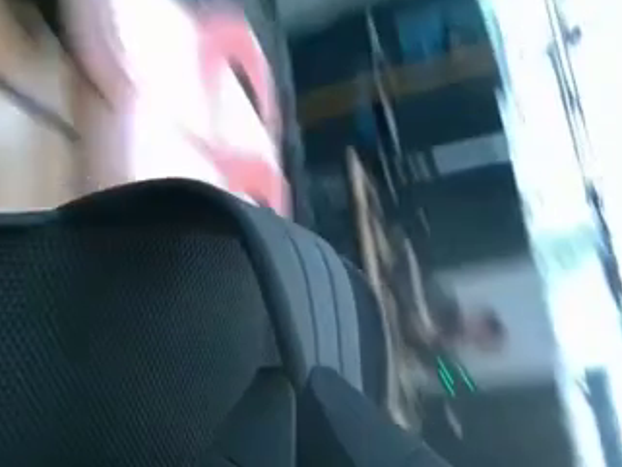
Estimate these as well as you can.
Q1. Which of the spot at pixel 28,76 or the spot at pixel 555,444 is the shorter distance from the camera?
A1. the spot at pixel 28,76

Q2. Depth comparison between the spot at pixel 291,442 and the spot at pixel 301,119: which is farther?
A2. the spot at pixel 301,119

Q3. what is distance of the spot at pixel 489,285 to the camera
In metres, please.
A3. 3.06 metres

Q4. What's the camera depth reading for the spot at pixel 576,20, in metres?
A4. 3.11 metres

